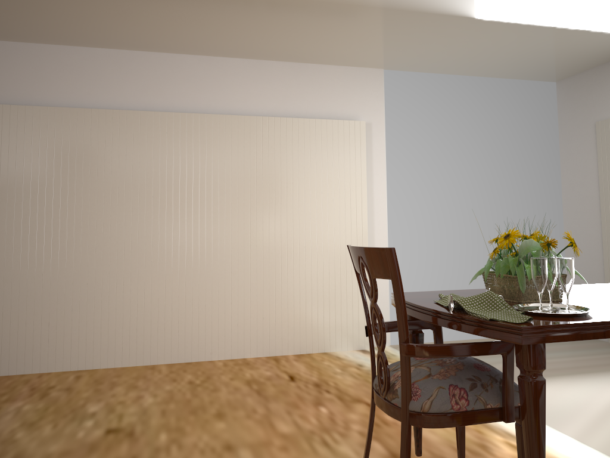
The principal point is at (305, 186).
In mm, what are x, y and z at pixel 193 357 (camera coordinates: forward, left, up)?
(4069, 863, -1317)

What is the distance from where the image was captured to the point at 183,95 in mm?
4289

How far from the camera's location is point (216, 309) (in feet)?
13.6

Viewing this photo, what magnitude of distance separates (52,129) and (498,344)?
3.61 m

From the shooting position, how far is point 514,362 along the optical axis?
3.93m

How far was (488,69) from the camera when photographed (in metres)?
4.82

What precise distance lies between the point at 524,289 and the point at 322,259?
288cm

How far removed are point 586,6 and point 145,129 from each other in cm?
326

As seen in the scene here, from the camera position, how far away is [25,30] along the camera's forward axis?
12.4 feet

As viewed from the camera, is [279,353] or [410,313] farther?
[279,353]

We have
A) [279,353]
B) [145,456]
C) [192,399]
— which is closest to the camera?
[145,456]

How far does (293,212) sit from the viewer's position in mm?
4369

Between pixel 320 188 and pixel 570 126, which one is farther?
pixel 570 126

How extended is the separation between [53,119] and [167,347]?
1928 mm

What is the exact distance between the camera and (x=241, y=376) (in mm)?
3655

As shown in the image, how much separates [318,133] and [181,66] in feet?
4.14

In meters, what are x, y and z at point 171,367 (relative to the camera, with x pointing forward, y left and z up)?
(3.92, 1.00, -1.34)

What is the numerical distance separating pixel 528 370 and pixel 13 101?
398 centimetres

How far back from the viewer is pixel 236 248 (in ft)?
13.9

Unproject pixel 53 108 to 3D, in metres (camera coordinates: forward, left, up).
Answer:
(3.96, 1.89, 0.59)

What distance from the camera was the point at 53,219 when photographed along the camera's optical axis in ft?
12.8

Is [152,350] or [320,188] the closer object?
[152,350]

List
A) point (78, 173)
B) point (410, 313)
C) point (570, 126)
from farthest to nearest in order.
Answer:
point (570, 126) > point (78, 173) > point (410, 313)
